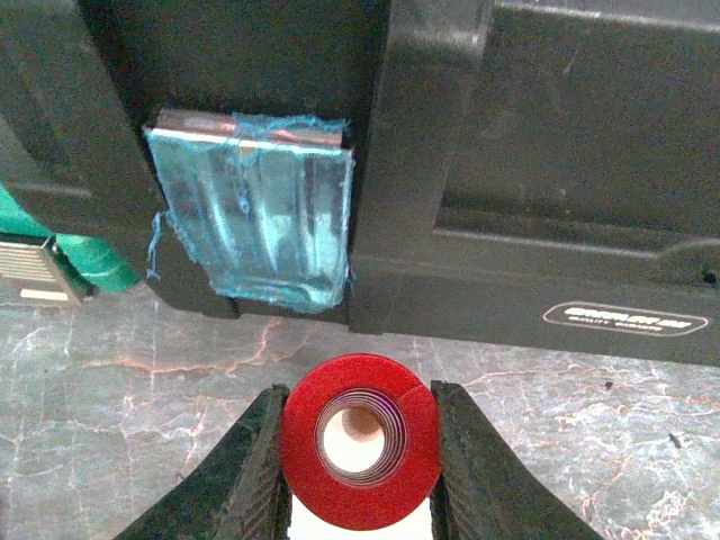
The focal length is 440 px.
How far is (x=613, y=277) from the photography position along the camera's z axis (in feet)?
0.41

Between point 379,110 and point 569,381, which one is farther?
point 569,381

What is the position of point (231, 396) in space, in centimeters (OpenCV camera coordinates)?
(-6.2, 5.5, 19.9)

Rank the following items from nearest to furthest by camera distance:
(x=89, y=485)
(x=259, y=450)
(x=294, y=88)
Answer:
(x=259, y=450)
(x=294, y=88)
(x=89, y=485)

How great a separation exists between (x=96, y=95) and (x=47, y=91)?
0.01m

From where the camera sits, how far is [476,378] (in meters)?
0.21

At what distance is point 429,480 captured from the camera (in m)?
0.08

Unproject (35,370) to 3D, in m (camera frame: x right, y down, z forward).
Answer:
(-0.154, 0.044, 0.201)

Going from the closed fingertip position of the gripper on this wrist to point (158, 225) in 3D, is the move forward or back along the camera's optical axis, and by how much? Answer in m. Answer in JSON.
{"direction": "forward", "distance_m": 0.025}

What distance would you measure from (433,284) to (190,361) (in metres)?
0.12

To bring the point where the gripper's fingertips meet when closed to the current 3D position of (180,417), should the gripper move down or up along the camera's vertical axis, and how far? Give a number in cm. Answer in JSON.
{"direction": "down", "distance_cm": 3.0}

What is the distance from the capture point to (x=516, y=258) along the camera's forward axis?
0.12 m

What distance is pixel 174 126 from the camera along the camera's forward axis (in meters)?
0.10

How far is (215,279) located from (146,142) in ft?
0.18

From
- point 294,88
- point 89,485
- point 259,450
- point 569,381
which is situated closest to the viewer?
point 259,450

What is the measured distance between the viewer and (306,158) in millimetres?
96

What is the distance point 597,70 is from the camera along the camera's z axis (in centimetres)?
8.7

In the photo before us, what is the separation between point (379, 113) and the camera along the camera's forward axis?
0.09 metres

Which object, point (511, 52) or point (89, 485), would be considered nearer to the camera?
point (511, 52)

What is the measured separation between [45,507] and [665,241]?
9.51 inches

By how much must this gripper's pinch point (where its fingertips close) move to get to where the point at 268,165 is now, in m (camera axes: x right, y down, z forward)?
(-0.023, -0.058, 0.004)

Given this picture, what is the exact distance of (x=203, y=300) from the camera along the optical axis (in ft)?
0.64

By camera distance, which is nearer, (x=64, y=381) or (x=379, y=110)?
(x=379, y=110)

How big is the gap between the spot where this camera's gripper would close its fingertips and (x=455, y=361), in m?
0.12

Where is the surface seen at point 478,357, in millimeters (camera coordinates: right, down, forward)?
(55, 40, 215)

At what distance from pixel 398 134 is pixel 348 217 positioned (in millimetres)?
28

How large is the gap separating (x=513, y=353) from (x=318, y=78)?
170 mm
